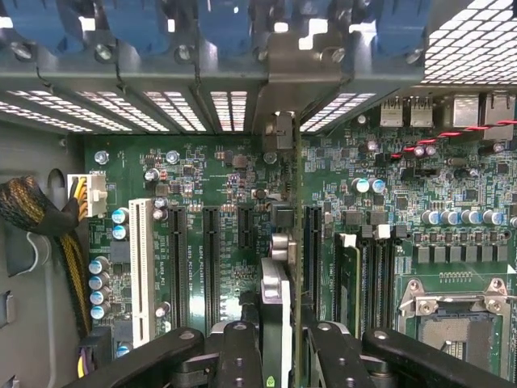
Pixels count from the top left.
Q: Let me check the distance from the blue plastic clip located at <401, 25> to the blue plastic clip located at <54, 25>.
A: Just about 3.1 inches.
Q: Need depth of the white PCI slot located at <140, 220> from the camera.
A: That's 7.0 inches.
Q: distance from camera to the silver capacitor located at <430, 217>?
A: About 7.6 inches.
